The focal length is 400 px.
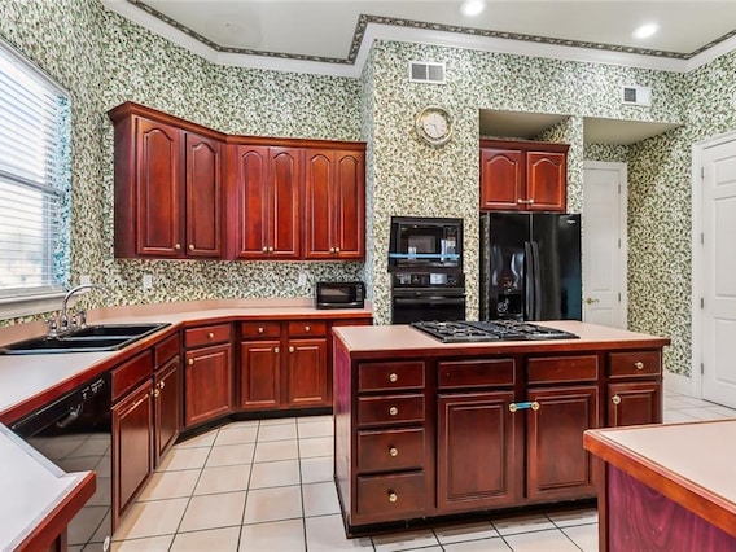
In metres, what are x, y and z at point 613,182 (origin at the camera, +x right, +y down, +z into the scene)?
(2.97, -1.14, 4.94)

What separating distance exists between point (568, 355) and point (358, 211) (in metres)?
2.33

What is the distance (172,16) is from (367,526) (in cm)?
407

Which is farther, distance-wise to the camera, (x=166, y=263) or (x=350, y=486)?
(x=166, y=263)

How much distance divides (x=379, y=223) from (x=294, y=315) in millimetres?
1104

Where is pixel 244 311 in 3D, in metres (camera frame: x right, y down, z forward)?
(-1.14, 0.33, 3.60)

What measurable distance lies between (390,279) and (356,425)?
1858mm

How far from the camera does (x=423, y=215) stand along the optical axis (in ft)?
11.9

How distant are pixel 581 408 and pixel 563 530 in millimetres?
614

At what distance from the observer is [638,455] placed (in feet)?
2.99

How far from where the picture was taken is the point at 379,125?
3554 millimetres

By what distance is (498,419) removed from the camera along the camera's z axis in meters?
2.01

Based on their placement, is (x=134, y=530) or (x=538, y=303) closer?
(x=134, y=530)

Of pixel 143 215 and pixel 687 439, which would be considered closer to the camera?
pixel 687 439

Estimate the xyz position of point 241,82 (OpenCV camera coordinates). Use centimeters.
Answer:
(-129, -197, 397)

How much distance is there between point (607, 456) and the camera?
984 millimetres

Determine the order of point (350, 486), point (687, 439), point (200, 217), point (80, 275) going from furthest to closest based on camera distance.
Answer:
point (200, 217) → point (80, 275) → point (350, 486) → point (687, 439)

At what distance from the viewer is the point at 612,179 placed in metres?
4.94

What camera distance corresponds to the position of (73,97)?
104 inches

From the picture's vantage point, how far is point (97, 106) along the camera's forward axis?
118 inches

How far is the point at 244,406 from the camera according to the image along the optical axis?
340cm

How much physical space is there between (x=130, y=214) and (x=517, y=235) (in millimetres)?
3264

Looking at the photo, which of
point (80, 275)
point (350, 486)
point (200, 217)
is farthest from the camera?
point (200, 217)
